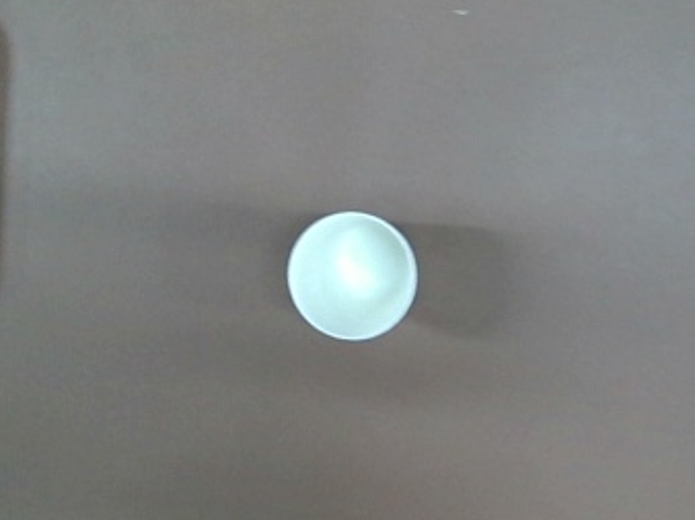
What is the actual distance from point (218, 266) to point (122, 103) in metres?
0.129

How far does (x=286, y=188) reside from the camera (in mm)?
569

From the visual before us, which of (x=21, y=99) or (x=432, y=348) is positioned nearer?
(x=432, y=348)

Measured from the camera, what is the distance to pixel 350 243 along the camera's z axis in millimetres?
552

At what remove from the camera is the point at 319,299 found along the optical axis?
53.9 centimetres

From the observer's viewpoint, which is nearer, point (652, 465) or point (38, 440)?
point (652, 465)

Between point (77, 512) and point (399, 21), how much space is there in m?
0.439

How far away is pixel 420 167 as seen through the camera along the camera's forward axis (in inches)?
21.51

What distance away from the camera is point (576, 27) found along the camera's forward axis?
513mm

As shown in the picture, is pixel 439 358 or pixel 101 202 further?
pixel 101 202

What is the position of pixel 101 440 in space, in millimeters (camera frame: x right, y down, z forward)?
(-184, 138, 621)

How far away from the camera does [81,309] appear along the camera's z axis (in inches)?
24.15

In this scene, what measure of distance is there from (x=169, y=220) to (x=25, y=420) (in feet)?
0.643

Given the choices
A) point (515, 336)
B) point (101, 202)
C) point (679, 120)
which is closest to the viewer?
point (679, 120)

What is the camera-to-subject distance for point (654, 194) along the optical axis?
51.1 centimetres

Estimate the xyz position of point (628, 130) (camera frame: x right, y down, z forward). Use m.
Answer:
(0.184, -0.086, 0.512)

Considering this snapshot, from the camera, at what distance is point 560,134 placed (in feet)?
1.714

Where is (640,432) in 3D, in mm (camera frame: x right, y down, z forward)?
(204, 120, 527)

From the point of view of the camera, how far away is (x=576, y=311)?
1.739ft

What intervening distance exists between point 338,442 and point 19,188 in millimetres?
293

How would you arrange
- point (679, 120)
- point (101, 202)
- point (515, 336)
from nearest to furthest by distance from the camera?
point (679, 120), point (515, 336), point (101, 202)

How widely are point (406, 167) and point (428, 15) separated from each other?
9.9 centimetres
